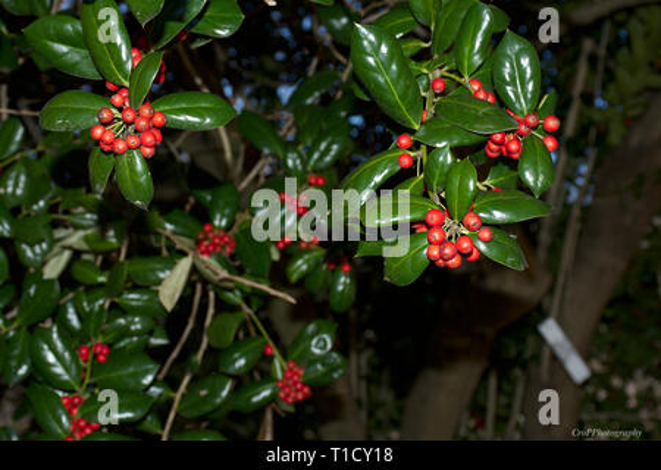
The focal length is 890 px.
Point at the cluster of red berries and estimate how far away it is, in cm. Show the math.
Pixel: (447, 246)
Edges: (416, 231), (491, 240)
Apparent size = √((491 - 416)² + (240 - 231)²) = 76 px
Real size ≈ 4.4 cm
Distance = focal length × real size / apparent size = 890 × 4.4 / 76 = 51.5 cm
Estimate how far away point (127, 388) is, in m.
0.709
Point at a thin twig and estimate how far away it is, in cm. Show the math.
Pixel: (185, 332)
Edges: (162, 379), (201, 284)
Apparent size = √((201 - 162)² + (379 - 284)²) = 103 px
Real size ≈ 9.1 cm
Distance = focal length × real size / apparent size = 890 × 9.1 / 103 = 78.6 cm
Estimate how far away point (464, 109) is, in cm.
51.4
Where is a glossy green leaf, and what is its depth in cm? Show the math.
Pixel: (387, 74)
Edges: (359, 25), (416, 128)
Apparent size = √((416 - 359)² + (128 - 25)²) = 118 px
Real size ≈ 7.0 cm
Distance = focal length × real size / apparent size = 890 × 7.0 / 118 = 52.8 cm
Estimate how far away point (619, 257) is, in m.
1.238
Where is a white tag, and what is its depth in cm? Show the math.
Pixel: (564, 350)
Edges: (544, 320), (585, 379)
Apparent size = √((585 - 544)² + (379 - 320)²) = 72 px
Real size ≈ 9.3 cm
Distance = focal length × real size / apparent size = 890 × 9.3 / 72 = 115.0 cm
